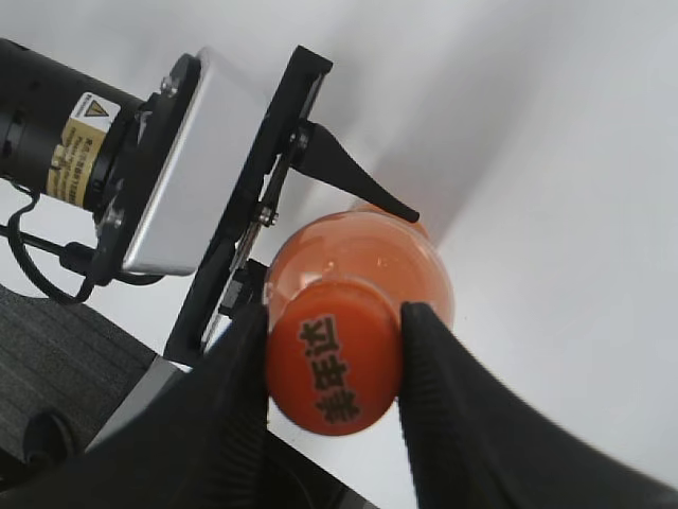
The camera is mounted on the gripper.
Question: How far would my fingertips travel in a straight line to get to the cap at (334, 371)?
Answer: 1.7 centimetres.

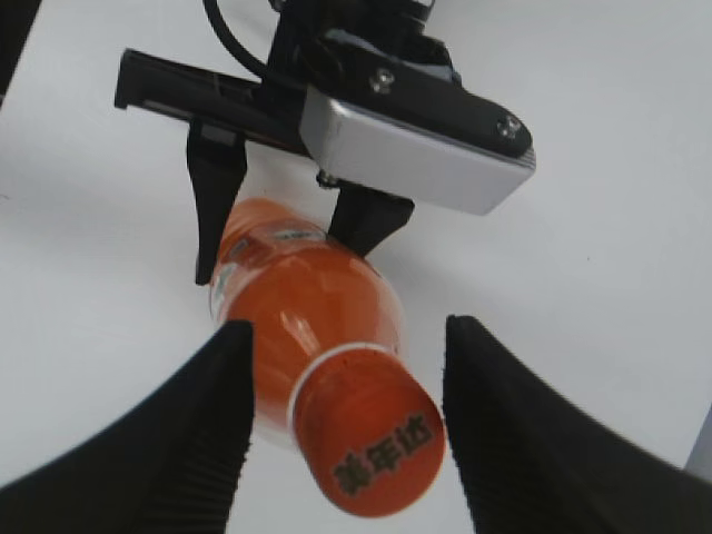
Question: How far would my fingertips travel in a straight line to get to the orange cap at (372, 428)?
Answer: 1.7 centimetres.

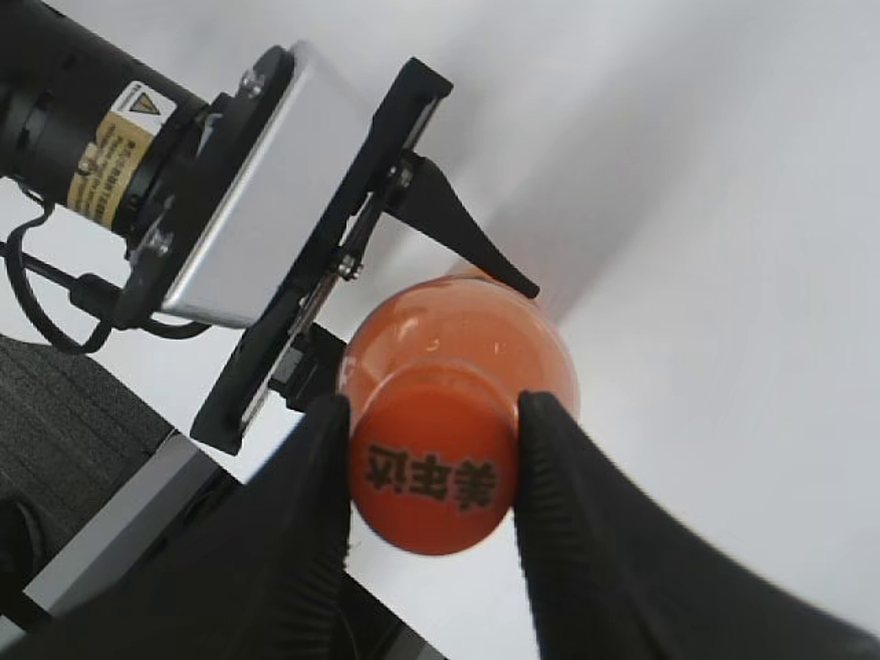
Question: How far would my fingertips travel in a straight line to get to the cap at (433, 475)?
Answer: 1.4 centimetres.

